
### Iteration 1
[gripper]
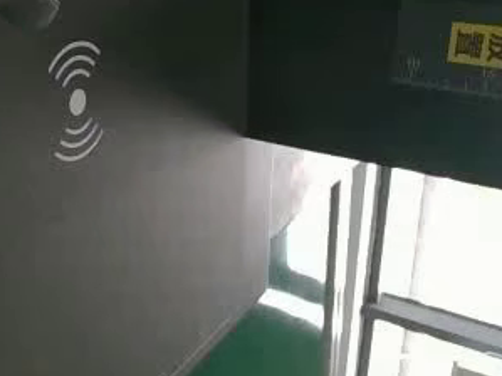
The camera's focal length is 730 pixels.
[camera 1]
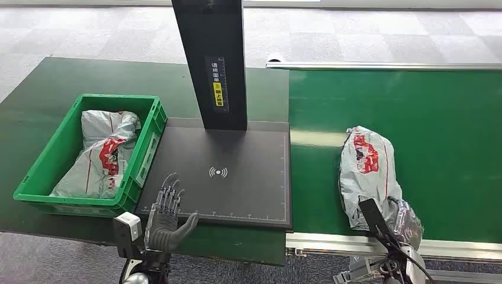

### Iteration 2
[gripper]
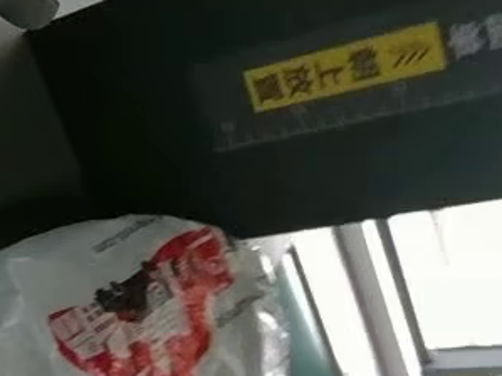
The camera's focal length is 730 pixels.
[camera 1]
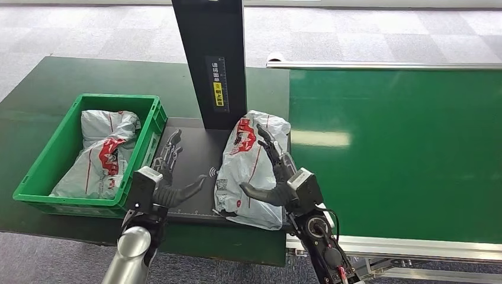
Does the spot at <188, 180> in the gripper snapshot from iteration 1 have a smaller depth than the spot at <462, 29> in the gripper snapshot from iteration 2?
No.
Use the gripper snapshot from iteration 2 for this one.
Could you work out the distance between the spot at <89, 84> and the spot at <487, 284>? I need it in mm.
3555 millimetres.
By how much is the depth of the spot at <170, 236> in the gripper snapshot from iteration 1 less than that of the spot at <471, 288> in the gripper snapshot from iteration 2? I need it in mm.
3316 millimetres.
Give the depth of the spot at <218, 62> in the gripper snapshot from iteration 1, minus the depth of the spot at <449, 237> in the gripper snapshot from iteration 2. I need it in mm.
-3260 millimetres.
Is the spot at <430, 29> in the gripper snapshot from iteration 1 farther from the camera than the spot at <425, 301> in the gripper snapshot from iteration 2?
No.
